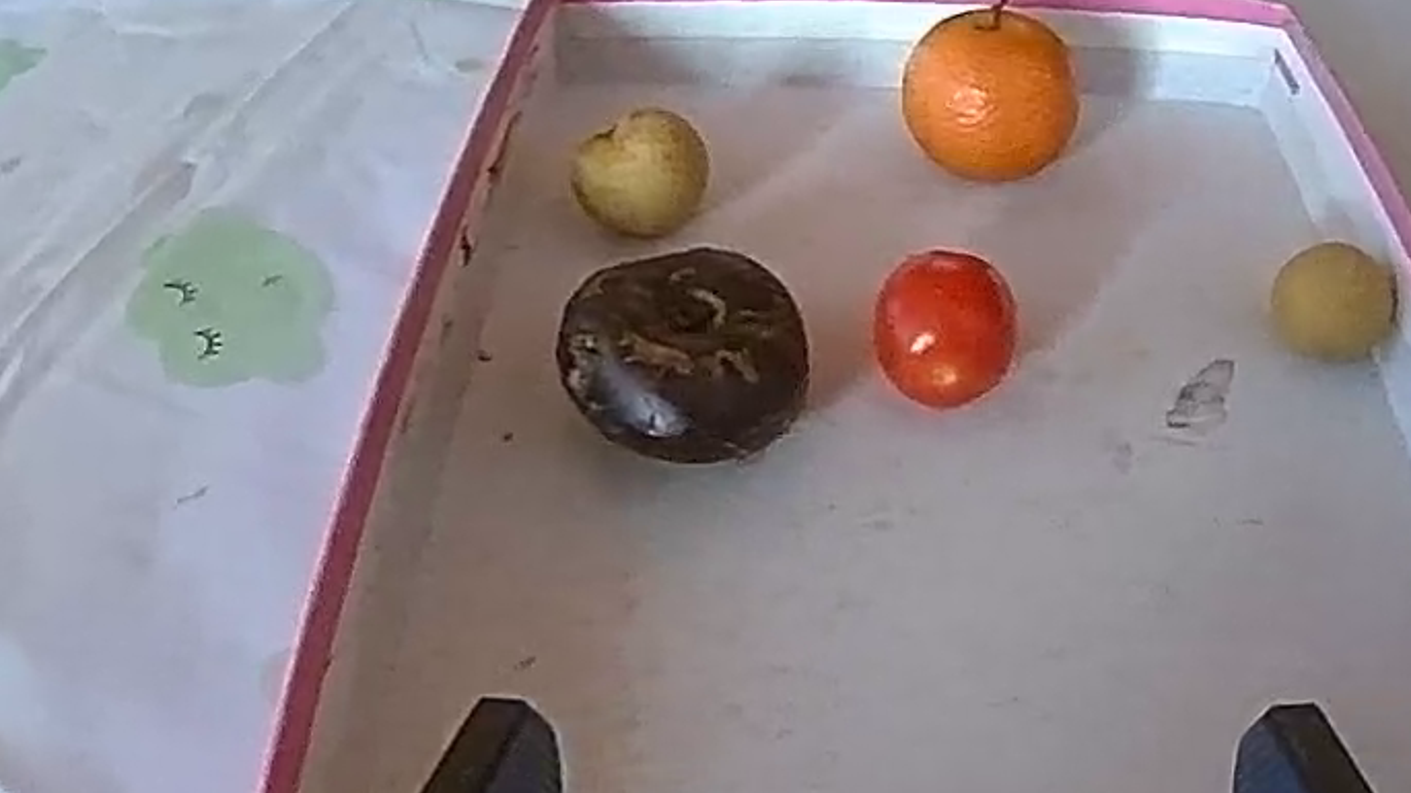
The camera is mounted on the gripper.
Prompt: If a person has spotted the pale pear-like fruit @ (641,165), is looking leftward in the picture the right advice for finding the tomato @ (946,326)? Answer in JSON.
Response: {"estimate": "no"}

Prompt: If a gripper meant to grasp the leftmost of the tomato @ (946,326) or the dark wrinkled fruit @ (682,357) in the image slipped onto the other one, which did it end up grasping? Answer in JSON.
Response: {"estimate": "the tomato"}

Prompt: If you cropped rows off the bottom of the photo one at a time, which of the pale pear-like fruit @ (641,165) or the tomato @ (946,326) would disappear first? Answer in JSON.
Response: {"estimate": "the tomato"}

Prompt: To set a sponge in the same half of the image as the part of the pink-rimmed tray @ (973,734), should the robot put it in the right or left half? Answer in JSON.
Response: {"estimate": "right"}

